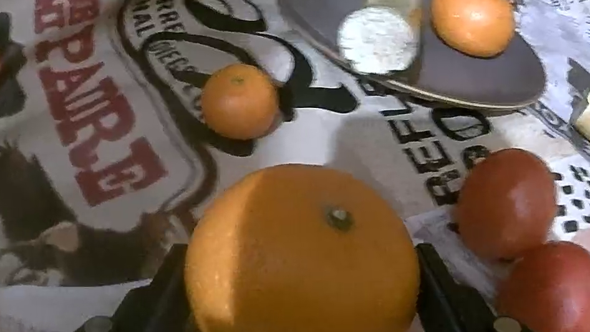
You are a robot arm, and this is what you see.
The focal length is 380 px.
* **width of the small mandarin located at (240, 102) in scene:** 37 mm
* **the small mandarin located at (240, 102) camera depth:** 160 mm
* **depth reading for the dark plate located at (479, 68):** 241 mm
